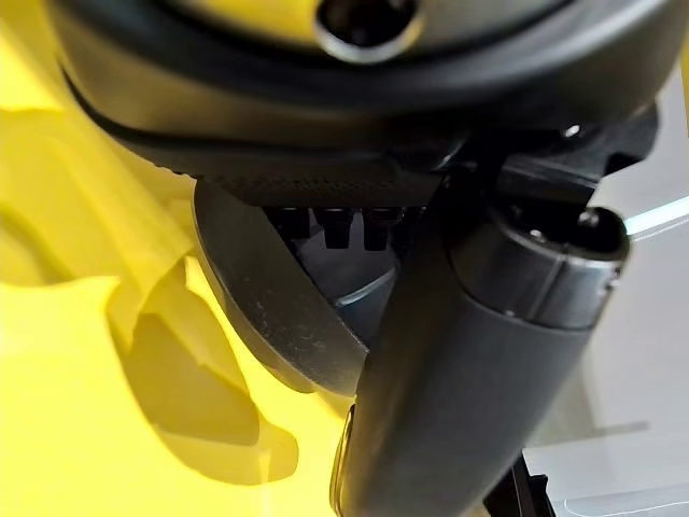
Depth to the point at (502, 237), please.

5.6 cm

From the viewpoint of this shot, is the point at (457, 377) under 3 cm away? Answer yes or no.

No

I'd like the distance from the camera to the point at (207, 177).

7.5 cm

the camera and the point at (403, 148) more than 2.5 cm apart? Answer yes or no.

Yes

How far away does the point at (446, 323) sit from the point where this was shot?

6.7 cm

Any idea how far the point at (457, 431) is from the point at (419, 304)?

3.2 cm

